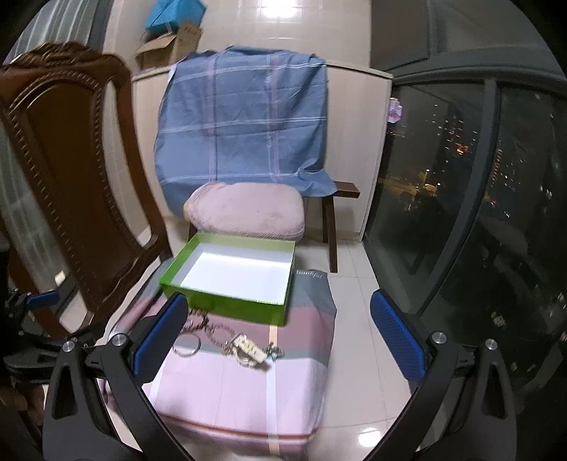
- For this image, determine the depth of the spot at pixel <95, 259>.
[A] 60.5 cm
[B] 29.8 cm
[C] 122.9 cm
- [B]
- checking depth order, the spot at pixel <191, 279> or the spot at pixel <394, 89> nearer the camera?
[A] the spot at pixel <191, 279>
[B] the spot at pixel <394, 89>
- [A]
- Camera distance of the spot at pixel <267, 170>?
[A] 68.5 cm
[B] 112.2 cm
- [B]
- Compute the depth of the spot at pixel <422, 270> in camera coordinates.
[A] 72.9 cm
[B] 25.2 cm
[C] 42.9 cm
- [A]
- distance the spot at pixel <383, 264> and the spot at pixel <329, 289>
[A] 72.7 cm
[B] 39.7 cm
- [A]
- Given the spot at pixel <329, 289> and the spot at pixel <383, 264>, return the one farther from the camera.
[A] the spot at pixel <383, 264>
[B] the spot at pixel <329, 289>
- [A]
